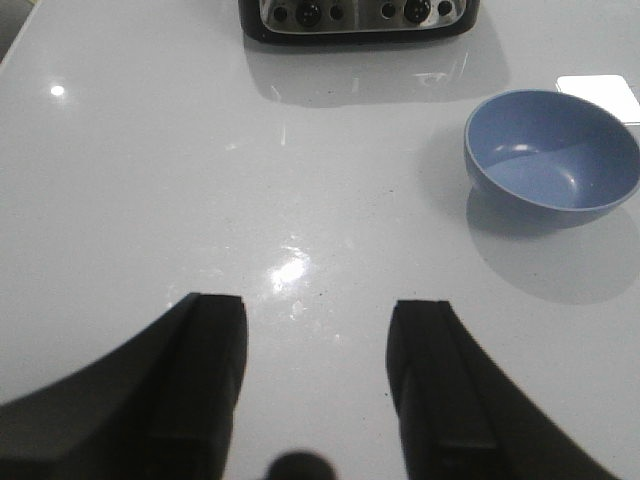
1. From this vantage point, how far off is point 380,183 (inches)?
17.4 in
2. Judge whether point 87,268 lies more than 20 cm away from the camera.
Yes
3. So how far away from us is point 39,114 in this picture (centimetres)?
50.6 cm
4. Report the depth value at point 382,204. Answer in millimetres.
426 mm
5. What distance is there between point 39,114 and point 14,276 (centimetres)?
19.7 cm
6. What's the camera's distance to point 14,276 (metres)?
0.389 m
